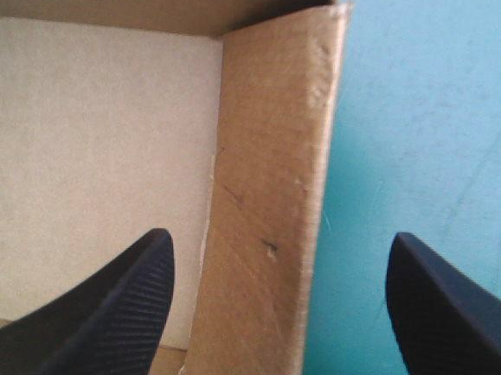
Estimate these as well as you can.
For alignment with the box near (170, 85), what lateral step should the arm take in mm? No need to be exact. Tell me briefly. Answer: Maybe 60 millimeters to the left.
vertical offset, wrist-cam image, gripper line to the box
Report lengths in mm. No need to be exact. Tell me briefly. Answer: Shift 22 millimeters up to line up.
How much more must the gripper move forward for its fingers to be level with the box in mm? No need to be exact. Tell me briefly. Answer: 128 millimeters or so.
